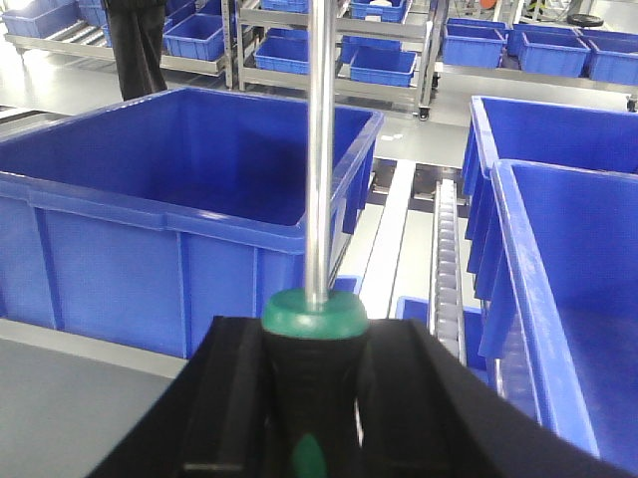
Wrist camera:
### Tell me how far into the scene the like screwdriver near (x=320, y=179) sits, measured from the camera.
10.8 centimeters

### How far into the scene is the surface at (x=418, y=186), counting from the camera?
103.8 centimeters

### What's the range from the camera to the surface at (x=136, y=455)?
7.0 centimeters

### checking depth order, the surface at (x=185, y=124) or the surface at (x=82, y=336) nearer the camera?
the surface at (x=82, y=336)

